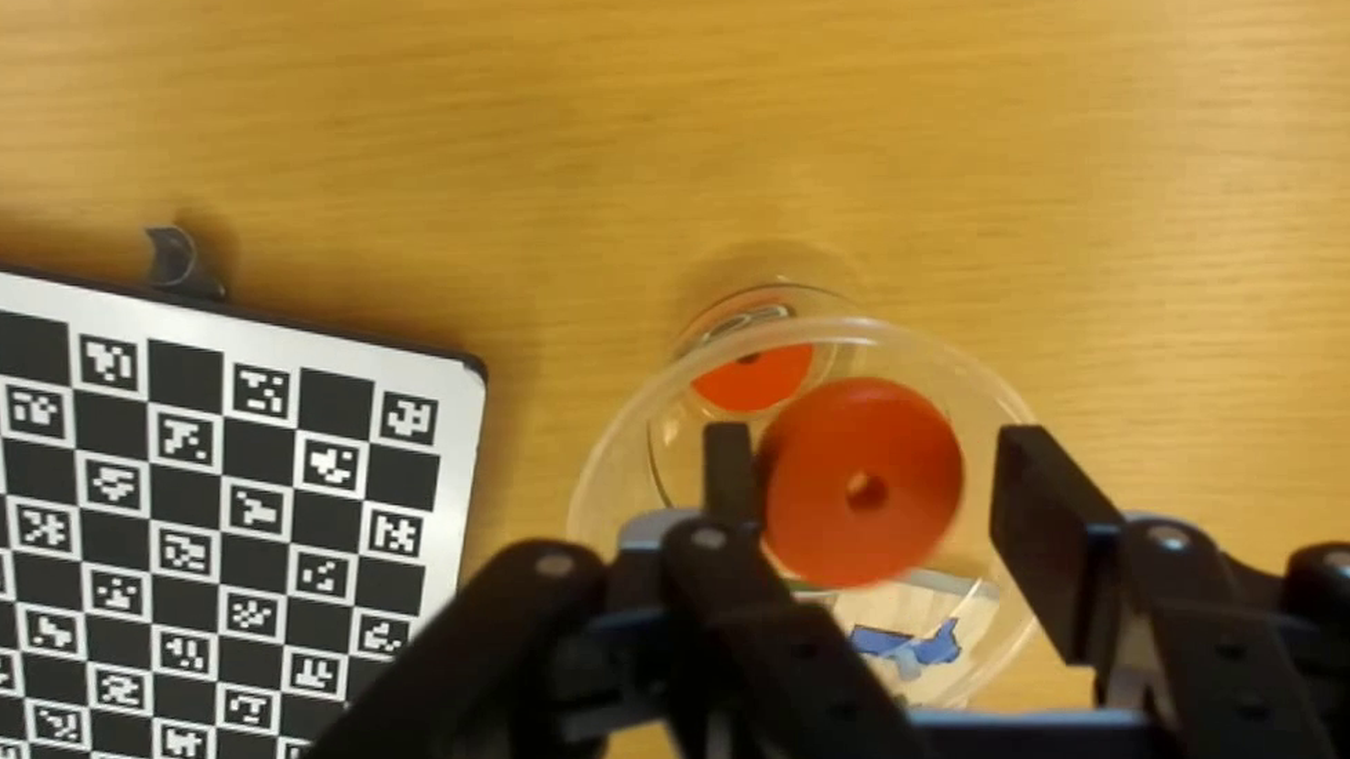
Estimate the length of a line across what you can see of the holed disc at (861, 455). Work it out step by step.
Actual span ≈ 3.7 cm
Opposite edges: (859, 378), (867, 587)
Span in pixels = sqrt((867 - 859)^2 + (587 - 378)^2) = 209 px
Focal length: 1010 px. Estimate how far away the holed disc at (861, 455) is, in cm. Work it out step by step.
Depth = focal length * actual span / span in pixels = 1010 * 3.7 / 209 = 17.9 cm
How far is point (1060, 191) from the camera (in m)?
0.280
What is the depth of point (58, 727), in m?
0.332
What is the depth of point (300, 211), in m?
0.278
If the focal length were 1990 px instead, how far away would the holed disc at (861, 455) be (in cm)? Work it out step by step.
Depth = focal length * actual span / span in pixels = 1990 * 3.7 / 209 = 35.2 cm
